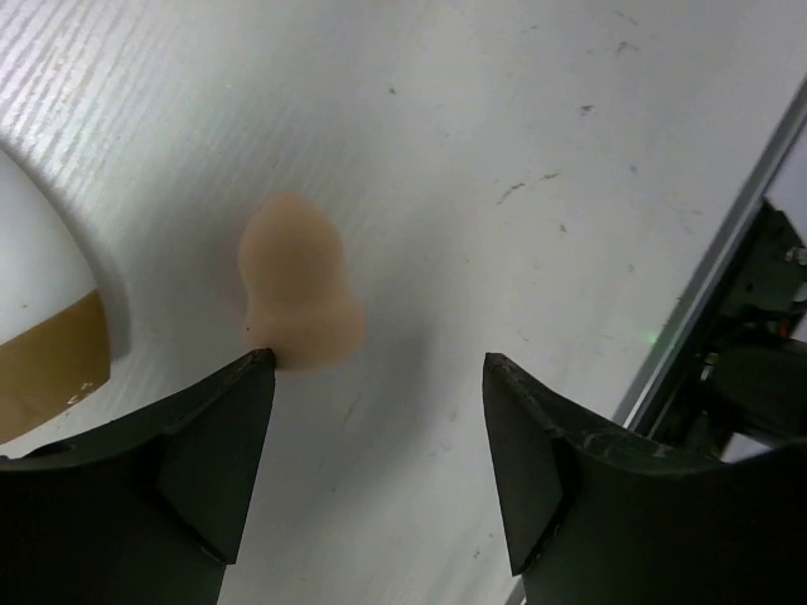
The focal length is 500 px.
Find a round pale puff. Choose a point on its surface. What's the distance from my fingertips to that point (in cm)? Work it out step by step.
Where the fingertips would meet: pixel (376, 363), depth ≈ 14.9 cm
Round pale puff: pixel (304, 314), depth ≈ 16.7 cm
Ahead = object depth − fingertip depth = 16.7 − 14.9 = 1.8 cm
Right of the fingertips ≈ -2.5 cm
Down from the fingertips ≈ -1.4 cm
Straight-line distance = √(ahead² + right² + down²) = √(1.8² + (-2.5)² + (-1.4)²) = 3.4 cm
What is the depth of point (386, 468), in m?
0.217
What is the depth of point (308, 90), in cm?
16.3
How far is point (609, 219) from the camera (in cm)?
24.4
